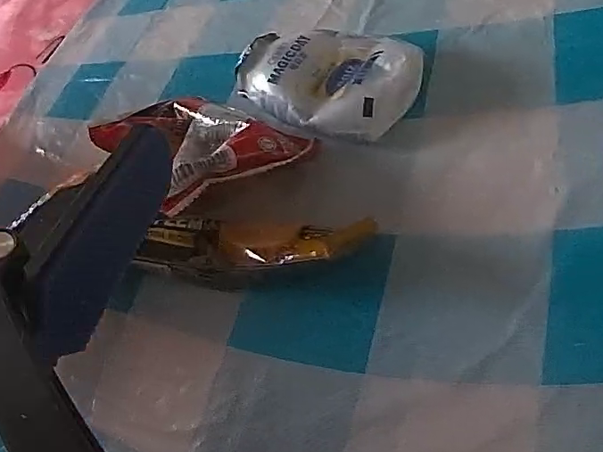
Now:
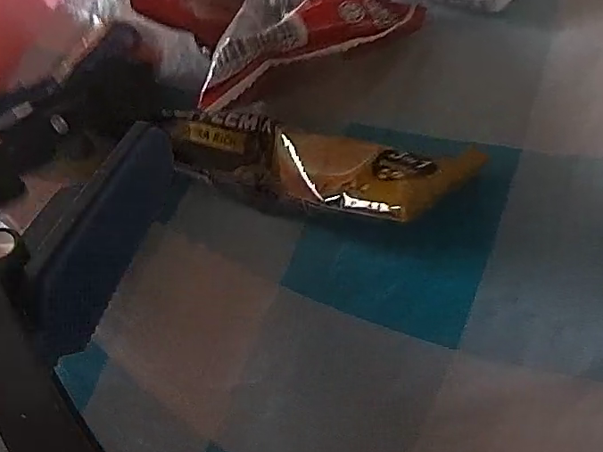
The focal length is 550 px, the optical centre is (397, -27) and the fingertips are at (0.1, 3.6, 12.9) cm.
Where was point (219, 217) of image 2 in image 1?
[174, 302]
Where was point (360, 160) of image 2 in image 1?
[289, 231]
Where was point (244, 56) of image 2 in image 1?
[192, 175]
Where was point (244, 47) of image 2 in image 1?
[192, 169]
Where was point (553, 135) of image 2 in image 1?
[420, 222]
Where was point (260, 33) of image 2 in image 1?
[201, 159]
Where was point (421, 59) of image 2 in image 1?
[319, 178]
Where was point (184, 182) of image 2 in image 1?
[141, 276]
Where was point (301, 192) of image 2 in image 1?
[247, 262]
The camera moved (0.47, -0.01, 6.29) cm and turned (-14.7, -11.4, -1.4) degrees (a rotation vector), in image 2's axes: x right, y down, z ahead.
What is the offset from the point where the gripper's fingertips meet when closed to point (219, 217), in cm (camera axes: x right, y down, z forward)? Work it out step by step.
Match in image 1: (174, 302)
Lens distortion: too large to triangulate
Depth: about 16.3 cm
Right of the camera: about -5.9 cm
Down from the camera: about 8.1 cm
Offset = (right, down, depth) - fingertips = (-5.9, 8.1, 16.3) - (0.1, 3.6, 12.9) = (-6.0, 4.5, 3.4) cm
If I closed now, would that point be between the fingertips? no
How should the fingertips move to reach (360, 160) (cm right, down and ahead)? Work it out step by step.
Match in image 1: (289, 231)
Lens distortion: too large to triangulate
Depth: about 13.8 cm
Right of the camera: about -0.9 cm
Down from the camera: about 4.9 cm
Offset = (right, down, depth) - fingertips = (-0.9, 4.9, 13.8) - (0.1, 3.6, 12.9) = (-1.0, 1.3, 0.9) cm
If I closed now, would that point be between the fingertips? maybe
